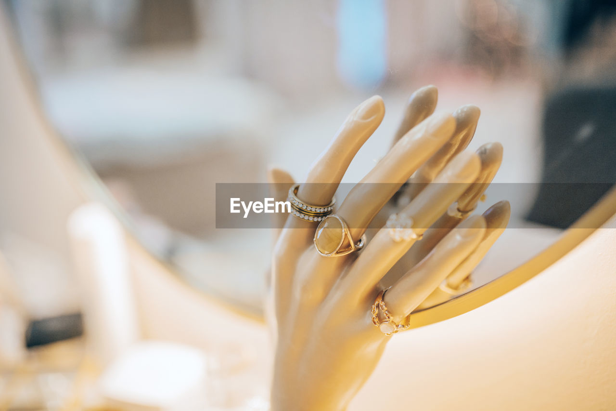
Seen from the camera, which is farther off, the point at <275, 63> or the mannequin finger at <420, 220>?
The point at <275, 63>.

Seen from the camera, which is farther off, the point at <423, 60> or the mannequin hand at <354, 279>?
The point at <423, 60>.

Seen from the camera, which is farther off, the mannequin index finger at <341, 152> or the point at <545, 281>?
The point at <545, 281>.

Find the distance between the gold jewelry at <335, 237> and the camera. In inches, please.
8.9 in.

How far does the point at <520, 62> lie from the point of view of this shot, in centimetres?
24.9 cm.

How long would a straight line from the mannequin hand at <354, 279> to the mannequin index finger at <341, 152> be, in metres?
0.061 m.

